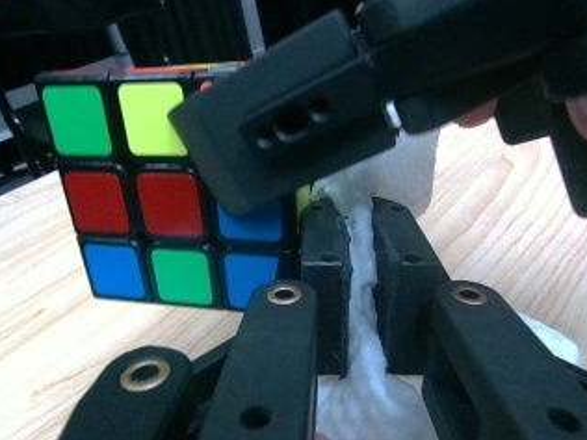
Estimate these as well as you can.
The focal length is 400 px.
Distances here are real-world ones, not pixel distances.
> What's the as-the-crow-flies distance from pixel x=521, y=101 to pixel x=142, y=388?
9.7cm
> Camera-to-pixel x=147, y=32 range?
169.8cm
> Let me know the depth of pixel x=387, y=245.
9.5cm
